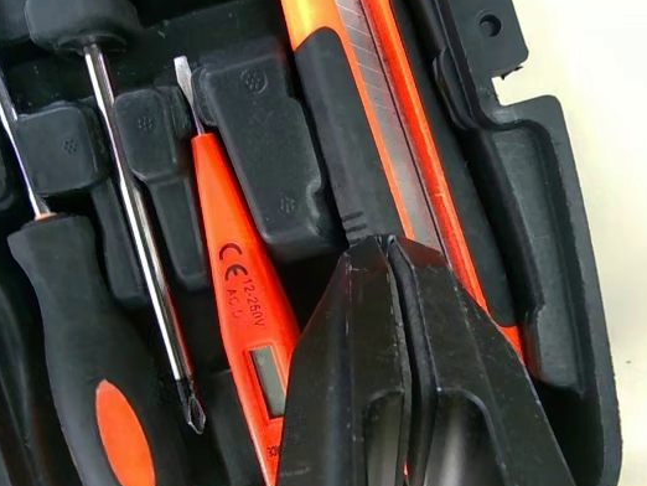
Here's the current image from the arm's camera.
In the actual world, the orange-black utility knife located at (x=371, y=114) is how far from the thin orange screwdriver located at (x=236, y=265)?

Approximately 4.6 centimeters

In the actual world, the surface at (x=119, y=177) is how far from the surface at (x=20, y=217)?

Approximately 2.7 centimeters

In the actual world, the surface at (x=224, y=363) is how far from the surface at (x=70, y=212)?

Approximately 5.1 centimeters

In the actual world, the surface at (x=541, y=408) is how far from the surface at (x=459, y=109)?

Approximately 7.2 centimeters

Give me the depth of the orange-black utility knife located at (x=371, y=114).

Approximately 11.1 centimeters

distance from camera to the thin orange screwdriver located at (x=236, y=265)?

Approximately 11.2 centimeters

